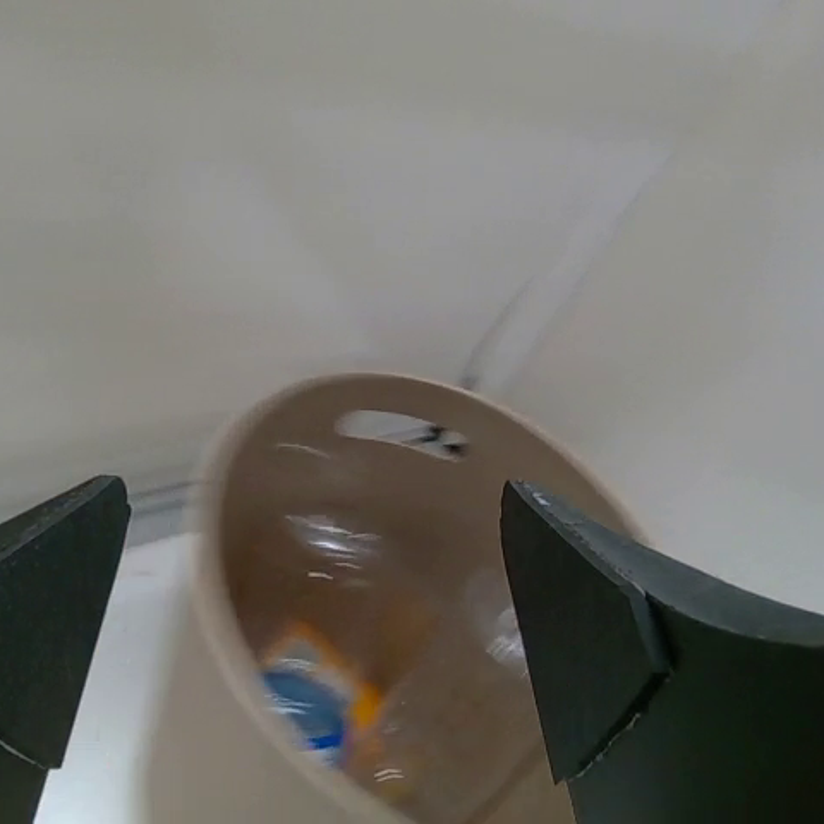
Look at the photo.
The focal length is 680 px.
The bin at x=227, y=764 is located 0.104 meters from the end effector's fingertips.
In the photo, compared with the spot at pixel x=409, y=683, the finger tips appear higher.
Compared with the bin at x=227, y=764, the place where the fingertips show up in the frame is higher.
